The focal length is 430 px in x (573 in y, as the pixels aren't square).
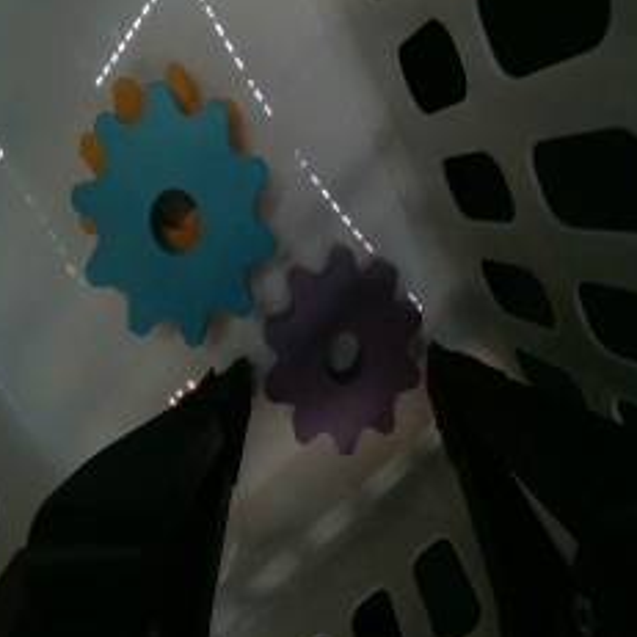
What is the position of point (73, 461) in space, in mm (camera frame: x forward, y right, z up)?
(153, -88, -38)

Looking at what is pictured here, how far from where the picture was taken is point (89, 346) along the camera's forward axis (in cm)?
14.6

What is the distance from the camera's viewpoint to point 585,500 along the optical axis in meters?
0.07

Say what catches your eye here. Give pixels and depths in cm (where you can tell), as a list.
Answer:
- purple gear (343,348): 15.0 cm
- blue gear (169,224)

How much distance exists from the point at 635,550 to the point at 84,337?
0.503ft

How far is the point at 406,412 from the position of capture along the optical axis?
0.16m

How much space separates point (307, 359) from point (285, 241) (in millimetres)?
30

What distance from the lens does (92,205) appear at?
12.5cm

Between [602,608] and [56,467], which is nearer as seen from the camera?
[602,608]

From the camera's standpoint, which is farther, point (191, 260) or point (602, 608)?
point (191, 260)

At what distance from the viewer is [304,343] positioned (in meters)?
0.14

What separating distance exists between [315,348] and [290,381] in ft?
0.04

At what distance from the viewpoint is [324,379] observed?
146mm

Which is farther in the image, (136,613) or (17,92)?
(17,92)

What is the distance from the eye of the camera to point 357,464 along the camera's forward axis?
6.43 inches

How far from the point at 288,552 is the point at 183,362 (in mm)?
69

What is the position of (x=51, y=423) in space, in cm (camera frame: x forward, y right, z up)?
(15.0, -9.4, -2.7)

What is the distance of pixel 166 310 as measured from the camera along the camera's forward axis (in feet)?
0.43
